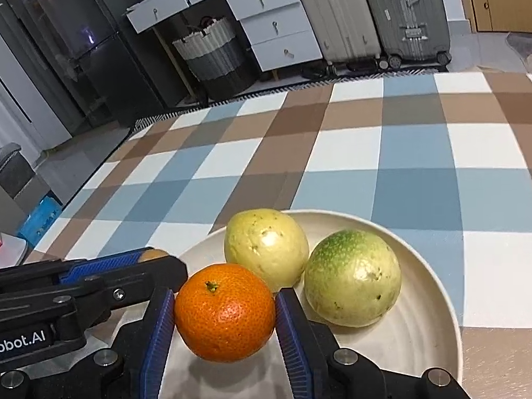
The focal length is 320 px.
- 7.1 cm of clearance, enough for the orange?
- yes
